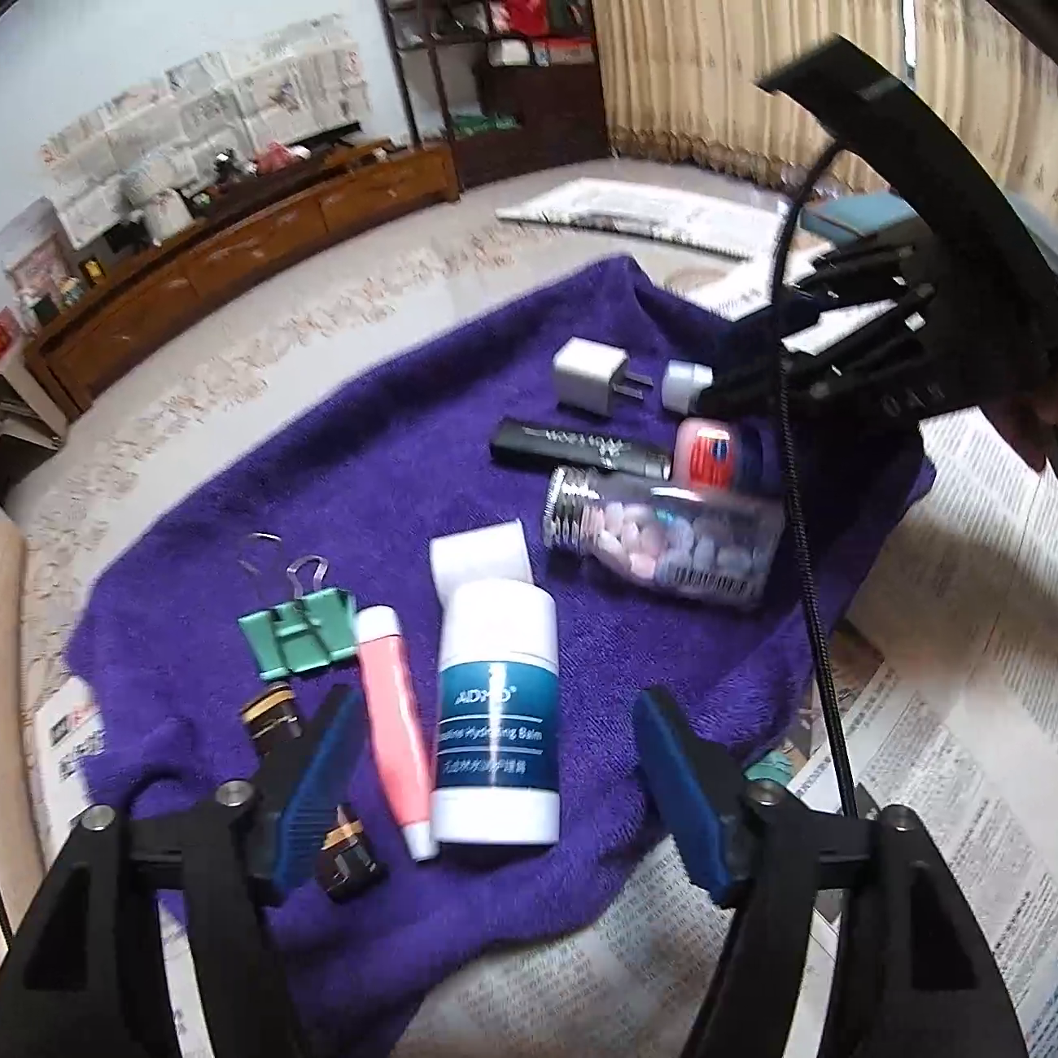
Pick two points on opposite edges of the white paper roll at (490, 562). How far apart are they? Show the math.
Actual size ≈ 3.1 cm
Edges: (432, 576), (528, 554)
Apparent size = √((528 - 432)² + (576 - 554)²) = 98 px
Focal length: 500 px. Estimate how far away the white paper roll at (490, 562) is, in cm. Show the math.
Distance from the camera = focal length · actual size / apparent size = 500 · 3.1 / 98 = 15.8 cm
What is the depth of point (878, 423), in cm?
11.3
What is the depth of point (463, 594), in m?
0.15
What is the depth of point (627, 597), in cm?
17.6
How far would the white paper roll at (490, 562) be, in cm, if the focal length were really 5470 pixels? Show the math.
Distance from the camera = focal length · actual size / apparent size = 5470 · 3.1 / 98 = 173.0 cm
